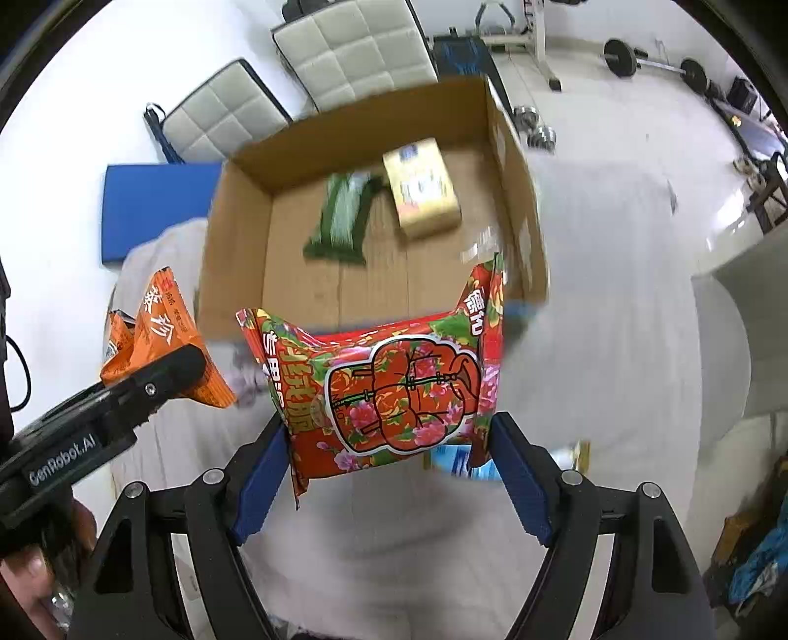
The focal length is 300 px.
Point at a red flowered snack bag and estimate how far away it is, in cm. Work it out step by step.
Location: (376, 396)
Endpoints: (276, 406), (500, 357)
Apparent size = √((500 − 276)² + (406 − 357)²) = 229 px
Real size ≈ 8.0 cm
Depth = focal length × real size ÷ apparent size = 300 × 8.0 ÷ 229 = 10.5 cm
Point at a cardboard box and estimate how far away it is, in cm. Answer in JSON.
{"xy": [269, 194], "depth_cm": 39.2}
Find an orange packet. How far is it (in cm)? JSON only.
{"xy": [162, 327], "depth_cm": 11.9}
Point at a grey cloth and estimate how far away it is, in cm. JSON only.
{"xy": [400, 550], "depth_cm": 28.0}
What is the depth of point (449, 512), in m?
0.273
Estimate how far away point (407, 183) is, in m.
0.282
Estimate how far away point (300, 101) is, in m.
0.712
